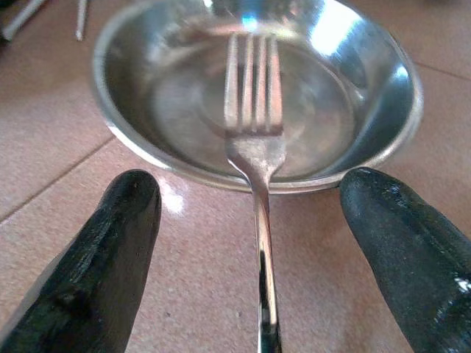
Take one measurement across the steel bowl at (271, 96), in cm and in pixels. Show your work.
Physical span ≈ 15.5 cm
Endpoints: (97, 96), (422, 96)
Span in pixels = 422 - 97 = 325 px
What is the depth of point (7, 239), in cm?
13.1
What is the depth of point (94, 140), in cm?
16.6
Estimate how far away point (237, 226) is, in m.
0.138
